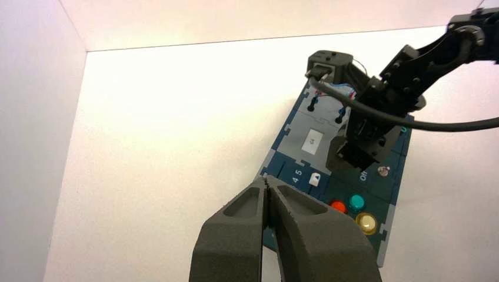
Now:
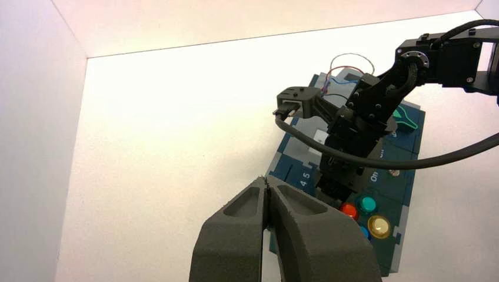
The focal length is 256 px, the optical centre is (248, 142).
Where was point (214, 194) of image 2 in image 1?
[208, 190]
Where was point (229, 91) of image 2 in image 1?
[226, 90]
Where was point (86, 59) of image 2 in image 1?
[86, 52]
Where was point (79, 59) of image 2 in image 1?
[79, 53]
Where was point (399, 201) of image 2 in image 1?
[386, 200]
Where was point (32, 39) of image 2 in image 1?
[31, 33]
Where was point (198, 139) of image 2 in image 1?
[194, 136]
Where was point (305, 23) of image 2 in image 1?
[301, 27]
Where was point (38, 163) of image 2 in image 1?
[34, 154]
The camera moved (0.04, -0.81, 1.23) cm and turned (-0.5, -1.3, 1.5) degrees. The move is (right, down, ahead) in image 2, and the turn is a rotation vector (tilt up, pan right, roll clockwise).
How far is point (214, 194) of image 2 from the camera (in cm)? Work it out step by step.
Same point in image 1: (208, 190)
Lens distortion: small
Without the rotation = (208, 190) rotated by (0.5, 1.3, -1.5) degrees = (215, 188)
Parallax in y = 188 - 194 = -6 px, too small to triangulate
Depth by eye ~ 48.5 cm
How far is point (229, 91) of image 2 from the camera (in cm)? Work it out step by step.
Same point in image 1: (226, 90)
Lens distortion: small
Without the rotation = (226, 90) rotated by (0.5, 1.3, -1.5) degrees = (230, 88)
Parallax in y = 88 - 91 = -3 px, too small to triangulate
Depth by eye ~ 60.9 cm
